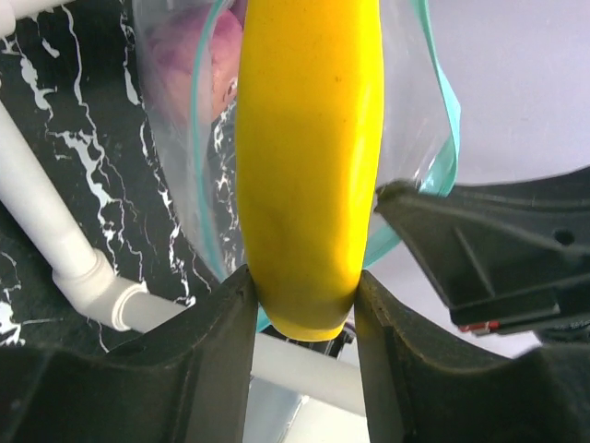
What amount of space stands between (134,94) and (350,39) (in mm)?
260

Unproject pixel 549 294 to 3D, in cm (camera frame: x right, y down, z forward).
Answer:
(12.1, 3.5, 18.2)

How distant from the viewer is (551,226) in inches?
6.67

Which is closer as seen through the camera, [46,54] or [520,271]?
[520,271]

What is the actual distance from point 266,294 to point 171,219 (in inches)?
10.85

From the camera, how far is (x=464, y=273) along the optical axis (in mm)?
195

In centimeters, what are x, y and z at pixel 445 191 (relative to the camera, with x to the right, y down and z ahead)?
(6.5, -1.3, 16.9)

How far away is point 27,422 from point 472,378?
0.04 meters

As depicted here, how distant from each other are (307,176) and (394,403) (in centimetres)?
4.9

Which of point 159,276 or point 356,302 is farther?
point 159,276

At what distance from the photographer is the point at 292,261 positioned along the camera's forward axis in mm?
107

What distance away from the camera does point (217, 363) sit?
0.08 metres

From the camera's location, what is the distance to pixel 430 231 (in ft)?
0.58

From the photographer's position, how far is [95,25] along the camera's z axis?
0.26 meters

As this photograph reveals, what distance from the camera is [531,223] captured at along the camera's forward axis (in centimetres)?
17.0

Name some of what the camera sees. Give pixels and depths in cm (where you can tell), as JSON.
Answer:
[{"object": "curved yellow banana", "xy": [310, 157], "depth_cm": 8.7}, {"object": "clear zip-top bag", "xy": [416, 102]}]

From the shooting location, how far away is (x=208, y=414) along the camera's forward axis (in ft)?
0.24
